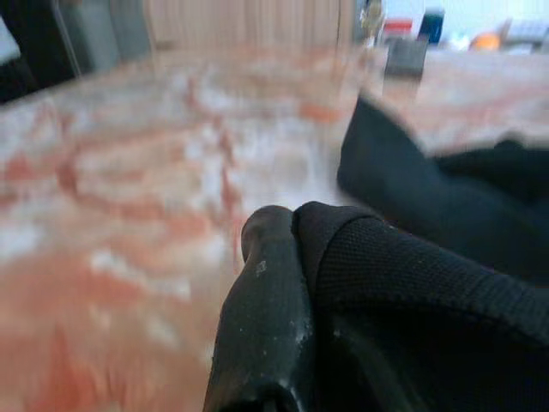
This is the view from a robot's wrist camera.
camera range to point (70, 300): 17.9 cm.
point (141, 207) camera distance: 24.4 cm.
point (71, 287) depth value: 18.6 cm.
point (286, 128) depth: 35.8 cm.
camera-to-point (67, 171) distance: 28.6 cm.
